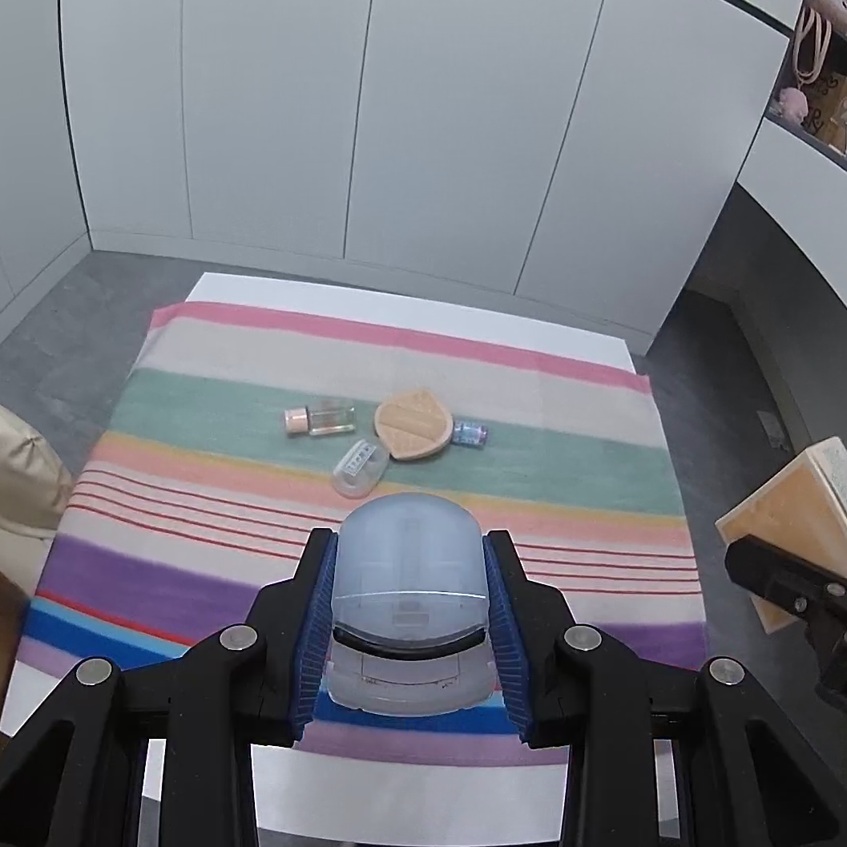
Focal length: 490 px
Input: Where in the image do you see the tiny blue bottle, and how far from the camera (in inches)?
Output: (x=469, y=432), 17 in
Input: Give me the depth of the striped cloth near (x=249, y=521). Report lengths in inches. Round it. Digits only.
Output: 14
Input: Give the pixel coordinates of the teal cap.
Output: Not found
